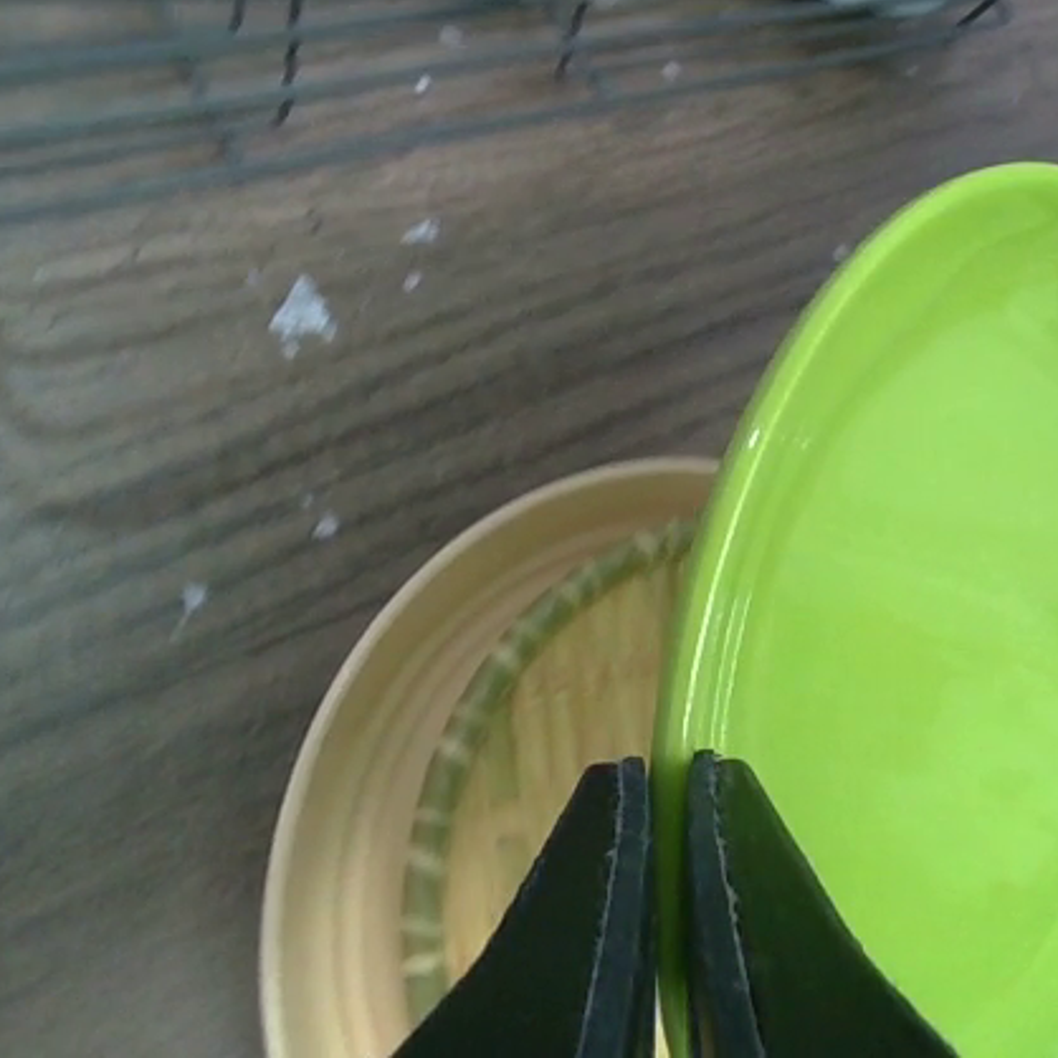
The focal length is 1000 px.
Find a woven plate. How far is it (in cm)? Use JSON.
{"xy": [504, 677], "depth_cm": 21.5}
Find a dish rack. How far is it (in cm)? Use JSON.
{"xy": [87, 26], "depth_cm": 26.3}
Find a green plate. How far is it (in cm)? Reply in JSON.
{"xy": [975, 628], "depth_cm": 15.1}
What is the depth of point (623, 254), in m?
0.30
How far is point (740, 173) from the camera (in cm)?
33.3
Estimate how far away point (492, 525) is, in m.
0.22
